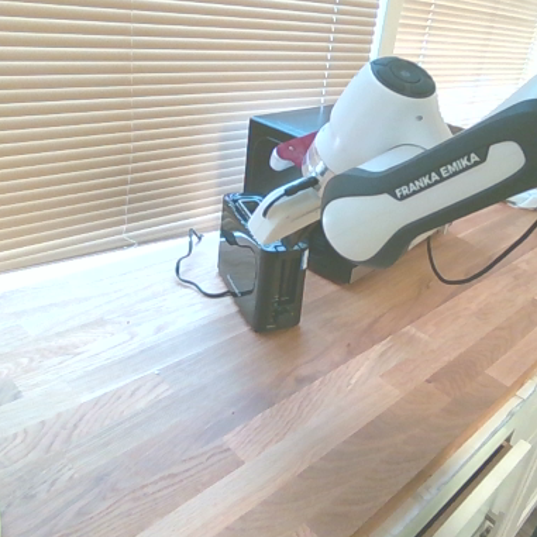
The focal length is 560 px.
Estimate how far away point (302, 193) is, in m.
0.655
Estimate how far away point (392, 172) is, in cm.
48.2
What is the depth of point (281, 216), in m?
0.638
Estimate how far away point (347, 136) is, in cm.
58.3
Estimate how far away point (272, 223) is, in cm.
64.6
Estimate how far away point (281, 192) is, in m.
0.624
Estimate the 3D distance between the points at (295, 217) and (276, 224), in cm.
3.5
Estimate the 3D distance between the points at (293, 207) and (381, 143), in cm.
13.1
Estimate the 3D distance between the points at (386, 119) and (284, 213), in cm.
16.5
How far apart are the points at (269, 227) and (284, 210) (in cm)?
3.0
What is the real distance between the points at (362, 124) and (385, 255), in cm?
14.1
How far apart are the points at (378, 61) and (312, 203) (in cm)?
18.5
